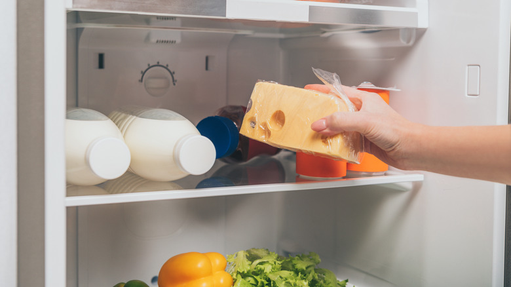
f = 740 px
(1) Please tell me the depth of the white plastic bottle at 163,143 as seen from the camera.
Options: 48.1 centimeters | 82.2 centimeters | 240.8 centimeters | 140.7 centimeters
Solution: 82.2 centimeters
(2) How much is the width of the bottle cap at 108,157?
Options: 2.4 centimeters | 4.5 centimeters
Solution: 4.5 centimeters
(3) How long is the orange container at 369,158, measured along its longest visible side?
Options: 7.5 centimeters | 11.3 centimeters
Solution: 11.3 centimeters
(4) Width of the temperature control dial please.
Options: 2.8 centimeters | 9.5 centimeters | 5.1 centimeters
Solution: 5.1 centimeters
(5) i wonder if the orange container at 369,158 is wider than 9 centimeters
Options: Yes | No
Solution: No
